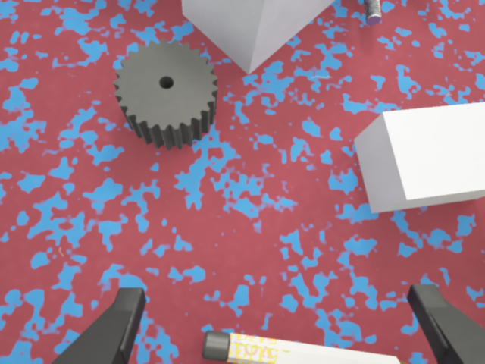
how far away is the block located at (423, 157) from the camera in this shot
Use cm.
About 14.3 cm
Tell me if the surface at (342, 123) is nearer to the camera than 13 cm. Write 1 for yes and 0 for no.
0
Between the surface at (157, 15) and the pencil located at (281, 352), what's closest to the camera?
The pencil located at (281, 352)
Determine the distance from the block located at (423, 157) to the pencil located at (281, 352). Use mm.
About 96 mm
